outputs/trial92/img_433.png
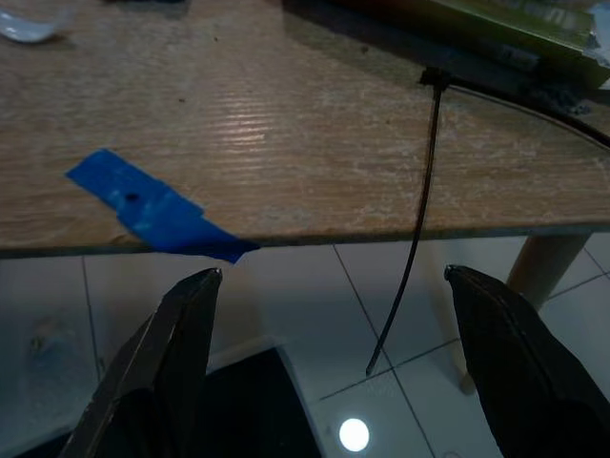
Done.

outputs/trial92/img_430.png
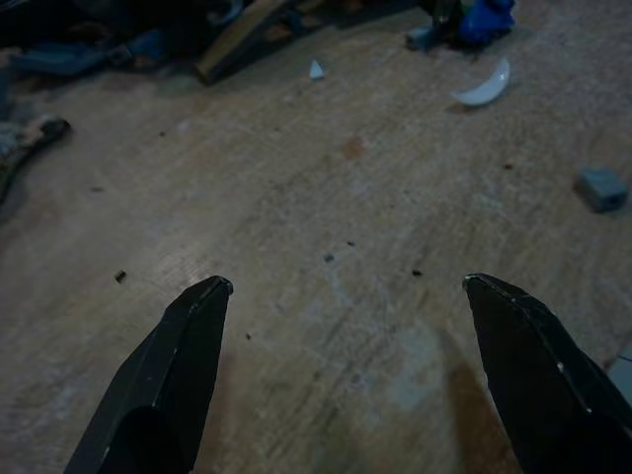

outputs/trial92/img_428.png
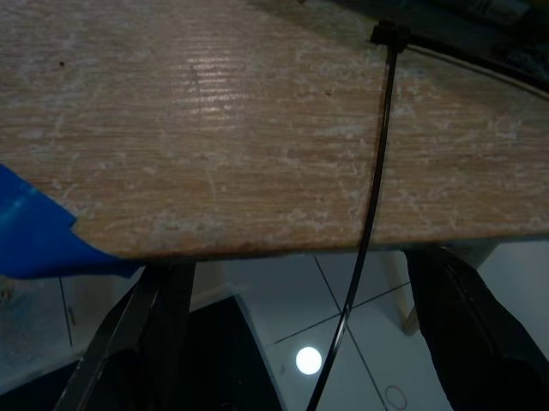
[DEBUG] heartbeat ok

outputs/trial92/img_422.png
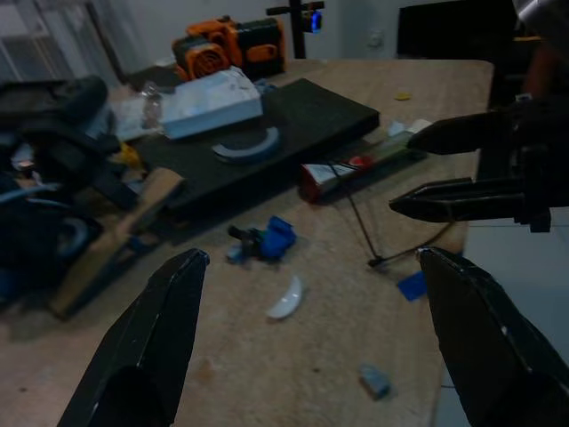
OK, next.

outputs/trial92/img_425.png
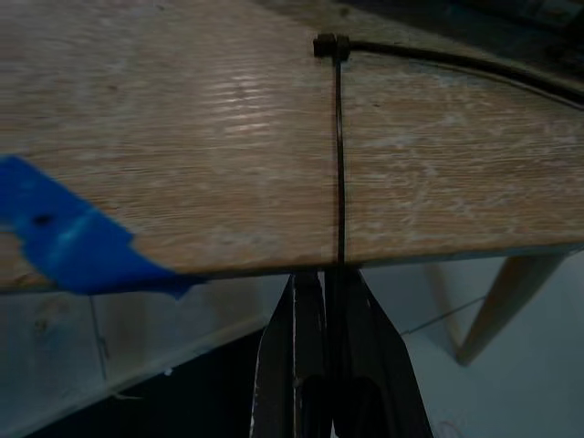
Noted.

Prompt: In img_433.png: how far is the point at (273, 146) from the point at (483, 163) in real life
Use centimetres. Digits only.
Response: 8.3

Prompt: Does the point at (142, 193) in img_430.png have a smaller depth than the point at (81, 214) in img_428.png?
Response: No

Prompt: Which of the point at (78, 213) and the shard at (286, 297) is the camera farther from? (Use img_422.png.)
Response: point at (78, 213)

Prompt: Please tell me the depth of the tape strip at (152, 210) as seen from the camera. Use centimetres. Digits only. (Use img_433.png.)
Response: 13.9

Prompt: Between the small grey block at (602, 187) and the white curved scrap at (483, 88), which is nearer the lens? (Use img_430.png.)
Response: small grey block

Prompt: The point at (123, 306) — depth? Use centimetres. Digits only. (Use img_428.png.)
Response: 7.8

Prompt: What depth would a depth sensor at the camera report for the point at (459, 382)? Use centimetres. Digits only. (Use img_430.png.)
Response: 12.1

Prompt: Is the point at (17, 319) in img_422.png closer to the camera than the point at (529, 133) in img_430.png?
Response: No

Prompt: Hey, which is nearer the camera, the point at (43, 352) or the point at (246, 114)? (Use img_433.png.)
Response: point at (246, 114)

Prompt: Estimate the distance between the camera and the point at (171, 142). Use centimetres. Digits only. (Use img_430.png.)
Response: 23.2

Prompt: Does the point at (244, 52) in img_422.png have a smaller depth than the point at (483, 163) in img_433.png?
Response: No

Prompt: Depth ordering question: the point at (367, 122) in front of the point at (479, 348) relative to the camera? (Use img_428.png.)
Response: No

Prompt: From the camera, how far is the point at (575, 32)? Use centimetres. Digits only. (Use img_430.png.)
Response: 21.2

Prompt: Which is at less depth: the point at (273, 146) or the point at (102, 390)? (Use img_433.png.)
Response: point at (102, 390)

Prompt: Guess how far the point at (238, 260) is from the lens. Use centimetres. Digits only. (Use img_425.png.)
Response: 9.2

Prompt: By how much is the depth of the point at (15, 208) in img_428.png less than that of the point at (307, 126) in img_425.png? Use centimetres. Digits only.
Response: 3.8

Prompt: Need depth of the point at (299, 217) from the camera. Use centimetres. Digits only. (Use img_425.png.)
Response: 9.3

